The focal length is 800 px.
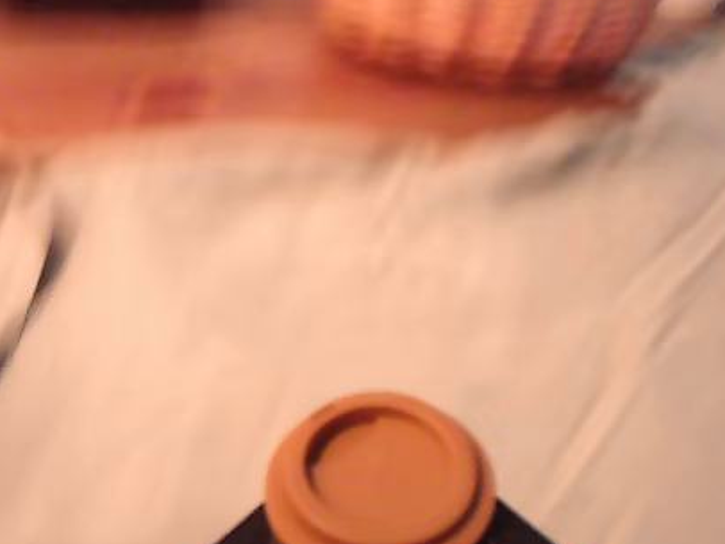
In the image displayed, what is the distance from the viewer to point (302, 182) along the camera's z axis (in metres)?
0.34

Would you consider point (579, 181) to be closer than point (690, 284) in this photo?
No

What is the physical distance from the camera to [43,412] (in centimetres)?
22.0

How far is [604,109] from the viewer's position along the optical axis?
48.5 cm

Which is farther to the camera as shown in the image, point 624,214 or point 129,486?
point 624,214

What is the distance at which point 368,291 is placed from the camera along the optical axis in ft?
0.96

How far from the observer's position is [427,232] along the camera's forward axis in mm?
333

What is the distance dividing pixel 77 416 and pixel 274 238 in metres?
0.12

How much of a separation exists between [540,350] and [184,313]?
0.12 metres

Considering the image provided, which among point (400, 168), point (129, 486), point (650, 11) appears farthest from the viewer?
point (650, 11)

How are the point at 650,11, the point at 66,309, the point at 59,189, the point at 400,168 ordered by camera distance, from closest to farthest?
the point at 66,309 < the point at 59,189 < the point at 400,168 < the point at 650,11

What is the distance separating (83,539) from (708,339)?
0.720 ft

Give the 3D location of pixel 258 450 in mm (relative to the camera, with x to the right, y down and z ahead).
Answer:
(-29, 49, 218)

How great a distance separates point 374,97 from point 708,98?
210 millimetres

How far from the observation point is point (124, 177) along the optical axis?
319 mm

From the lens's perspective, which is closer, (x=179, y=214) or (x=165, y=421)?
(x=165, y=421)

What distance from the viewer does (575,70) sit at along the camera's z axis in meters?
0.50

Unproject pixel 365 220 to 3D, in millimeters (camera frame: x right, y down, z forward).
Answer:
(1, -21, 334)

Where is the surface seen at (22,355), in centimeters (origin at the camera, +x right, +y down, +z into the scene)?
(-10.2, 2.5, 23.9)

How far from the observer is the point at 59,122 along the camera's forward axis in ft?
1.27

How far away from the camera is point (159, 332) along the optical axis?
0.837 ft

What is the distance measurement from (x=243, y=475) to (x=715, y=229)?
0.25 m

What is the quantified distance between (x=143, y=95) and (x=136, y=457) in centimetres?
26.4
